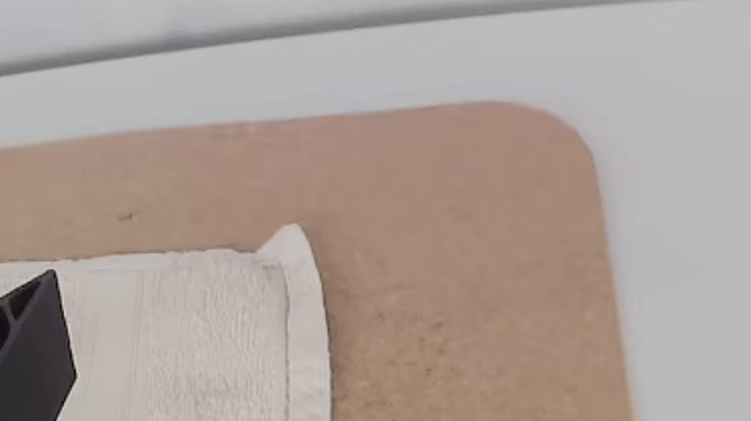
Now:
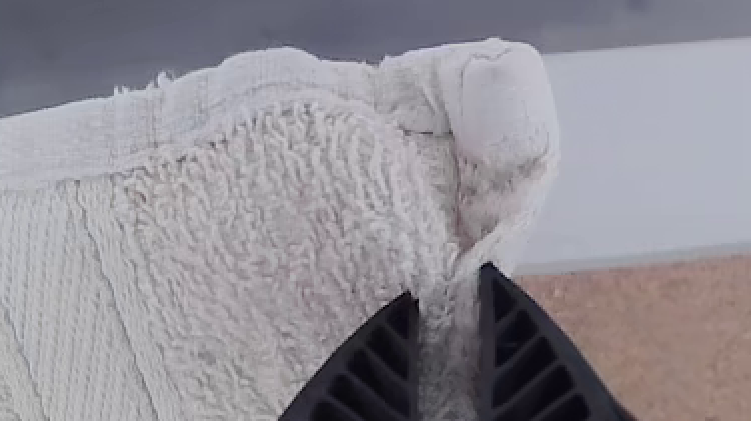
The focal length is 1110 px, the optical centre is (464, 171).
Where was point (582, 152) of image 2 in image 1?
[404, 54]
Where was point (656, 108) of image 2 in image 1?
[450, 34]
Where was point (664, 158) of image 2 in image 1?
[450, 55]
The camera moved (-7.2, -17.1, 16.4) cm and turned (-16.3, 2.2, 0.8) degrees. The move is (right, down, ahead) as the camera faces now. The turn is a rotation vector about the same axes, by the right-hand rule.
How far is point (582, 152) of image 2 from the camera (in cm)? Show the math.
Match in image 1: (404, 54)
Lens distortion: small
With the camera's turn undone = (404, 54) rotated by (16.3, -2.2, -0.8) degrees = (351, -284)
Shift in y = -284 − 152 = -436 px
Pixels from centre = -284 − 171 = -455 px
Depth = (focal length × move down − pixels from centre × move ahead) / shift = (1110 × (-17.1) − (-455) × 16.4) / (-436) = (-18981 − (-7462)) / (-436) = -11519 / (-436) = 26.4 cm
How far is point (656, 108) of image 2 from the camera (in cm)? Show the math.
Match in image 1: (450, 34)
Lens distortion: small
With the camera's turn undone = (450, 34) rotated by (16.3, -2.2, -0.8) degrees = (400, -308)
Shift in y = -308 − 108 = -416 px
Pixels from centre = -308 − 171 = -479 px
Depth = (focal length × move down − pixels from centre × move ahead) / shift = (1110 × (-17.1) − (-479) × 16.4) / (-416) = (-18981 − (-7855.6)) / (-416) = -11125.4 / (-416) = 26.7 cm
